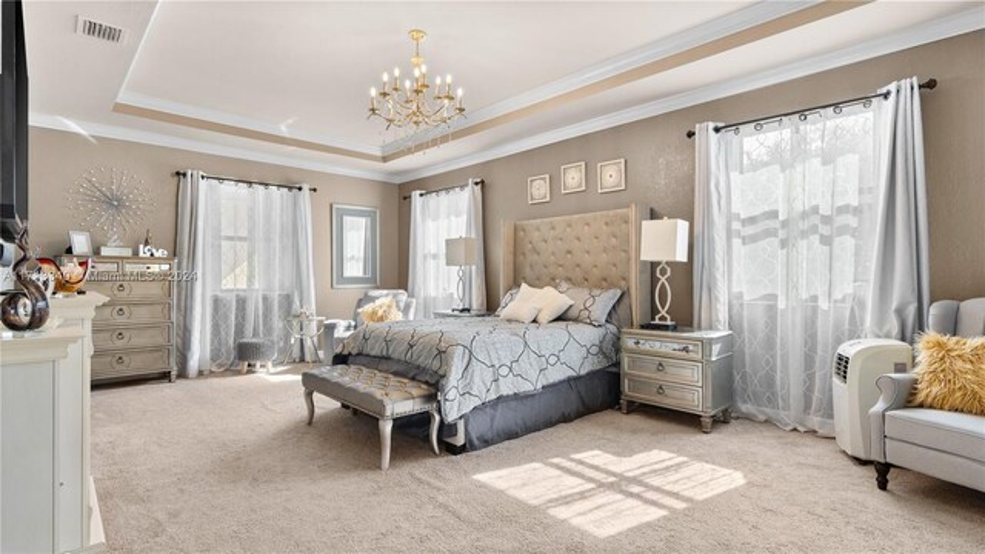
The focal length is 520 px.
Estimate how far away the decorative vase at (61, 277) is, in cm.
236.3
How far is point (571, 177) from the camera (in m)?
5.250
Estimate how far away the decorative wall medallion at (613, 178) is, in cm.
488.7
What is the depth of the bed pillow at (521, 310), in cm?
456.8
